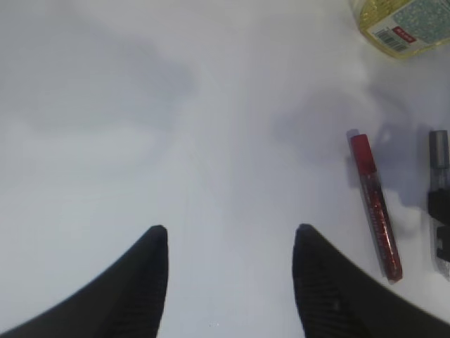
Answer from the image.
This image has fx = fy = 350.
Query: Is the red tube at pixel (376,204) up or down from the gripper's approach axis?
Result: Down.
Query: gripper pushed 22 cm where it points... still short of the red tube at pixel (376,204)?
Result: No.
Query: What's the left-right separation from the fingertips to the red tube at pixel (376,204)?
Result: Right 121 mm.
